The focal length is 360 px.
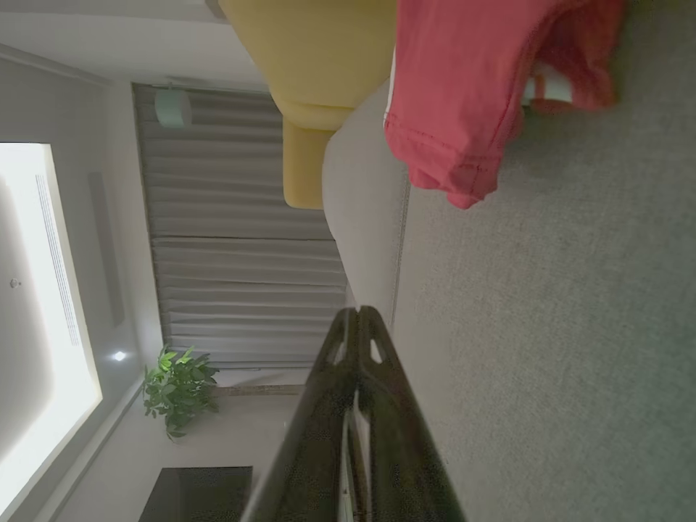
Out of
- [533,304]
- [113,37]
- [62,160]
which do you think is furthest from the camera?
[62,160]

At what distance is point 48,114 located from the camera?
8.785ft

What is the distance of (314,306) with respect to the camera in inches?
162.64

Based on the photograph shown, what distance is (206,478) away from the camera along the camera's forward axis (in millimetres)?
2691

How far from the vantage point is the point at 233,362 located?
13.658 feet

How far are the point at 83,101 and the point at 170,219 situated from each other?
3.954 feet

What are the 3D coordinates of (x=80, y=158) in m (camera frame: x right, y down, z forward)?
(-2.259, -0.865, 3.068)

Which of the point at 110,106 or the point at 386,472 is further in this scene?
the point at 110,106

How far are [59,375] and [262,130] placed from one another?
2.751 m

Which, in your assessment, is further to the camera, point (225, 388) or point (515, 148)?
point (225, 388)

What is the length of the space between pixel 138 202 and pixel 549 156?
4129 mm

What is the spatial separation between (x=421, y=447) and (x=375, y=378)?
0.059 feet

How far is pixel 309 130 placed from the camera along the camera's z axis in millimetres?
2752

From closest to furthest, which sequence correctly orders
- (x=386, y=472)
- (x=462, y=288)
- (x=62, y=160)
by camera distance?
1. (x=386, y=472)
2. (x=462, y=288)
3. (x=62, y=160)

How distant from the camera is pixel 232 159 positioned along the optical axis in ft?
12.157

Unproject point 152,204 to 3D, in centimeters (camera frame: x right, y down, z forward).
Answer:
(-199.5, -57.8, 371.9)

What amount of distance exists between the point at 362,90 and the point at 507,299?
1.052 m

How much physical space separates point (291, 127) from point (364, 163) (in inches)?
86.33

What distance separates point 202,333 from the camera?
13.278 ft

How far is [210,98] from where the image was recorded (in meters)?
3.556

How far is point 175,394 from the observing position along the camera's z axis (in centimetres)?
325.1

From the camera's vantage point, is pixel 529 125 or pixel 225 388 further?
pixel 225 388

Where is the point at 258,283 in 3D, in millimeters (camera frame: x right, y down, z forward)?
(-1000, 251, 4005)
